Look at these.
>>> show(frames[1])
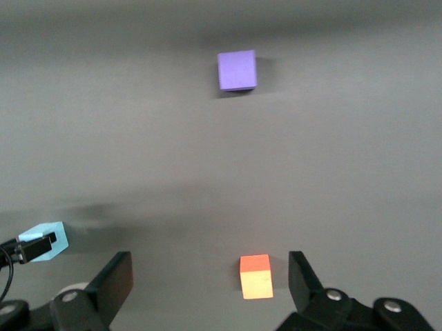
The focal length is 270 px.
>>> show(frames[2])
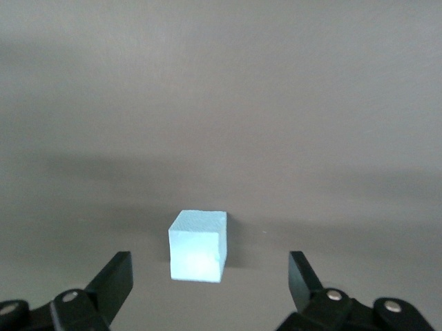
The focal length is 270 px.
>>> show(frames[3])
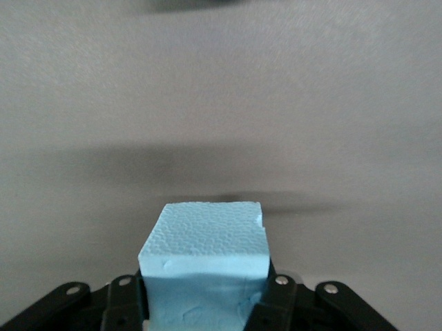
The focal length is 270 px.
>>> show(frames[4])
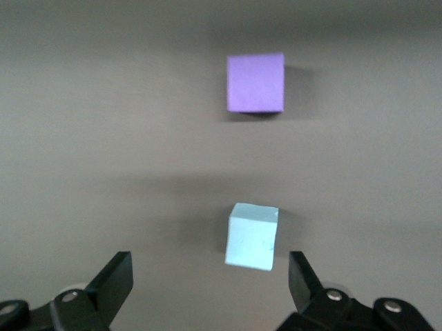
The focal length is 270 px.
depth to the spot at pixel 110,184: 16.5 inches
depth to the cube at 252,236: 12.7 inches
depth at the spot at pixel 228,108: 14.3 inches
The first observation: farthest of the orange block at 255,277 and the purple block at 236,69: the orange block
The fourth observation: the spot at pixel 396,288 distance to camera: 14.1 inches
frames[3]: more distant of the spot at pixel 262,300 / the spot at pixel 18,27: the spot at pixel 18,27
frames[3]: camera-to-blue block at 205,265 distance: 4.6 inches
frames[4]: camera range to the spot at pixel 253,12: 13.3 inches
